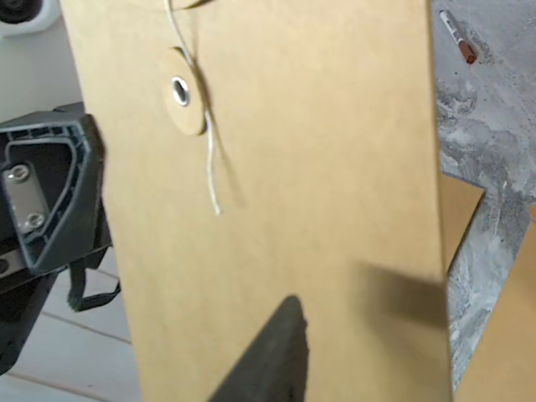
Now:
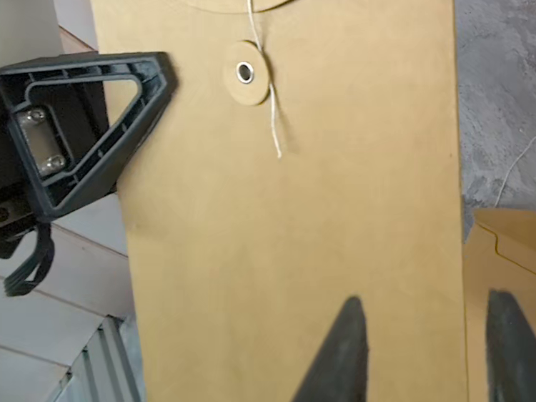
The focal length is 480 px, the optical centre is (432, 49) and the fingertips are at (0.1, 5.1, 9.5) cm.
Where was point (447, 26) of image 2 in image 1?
[415, 13]
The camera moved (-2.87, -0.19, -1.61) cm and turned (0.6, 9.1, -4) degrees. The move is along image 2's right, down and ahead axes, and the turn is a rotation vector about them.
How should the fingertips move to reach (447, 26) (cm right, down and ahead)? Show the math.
In image 1: (415, 13)
Lens distortion: small
With the camera's turn undone = (415, 13) rotated by (-0.6, -9.1, 4) degrees = (340, 14)
Shift in x = 340 - 447 = -107 px
Pixels from centre = 340 - 432 = -92 px
Depth = (focal length * move right - pixels from centre * move ahead) / shift = (480 * (-2.87) - (-92) * (-1.61)) / (-107) = (-1377.6 - 148.12) / (-107) = -1525.72 / (-107) = 14.3 cm
Right of the camera = (x - centre x) * depth / focal length = (447 - 432) * 14.3 / 480 = 0.4 cm
Down from the camera = (y - centre y) * depth / focal length = (26 - 49) * 14.3 / 480 = -0.7 cm
From the fingertips = (right, down, depth) - fingertips = (0.4, -0.7, 14.3) - (0.1, 5.1, 9.5) = (0.3, -5.8, 4.8) cm
If I closed now, would that point be between the fingertips? no
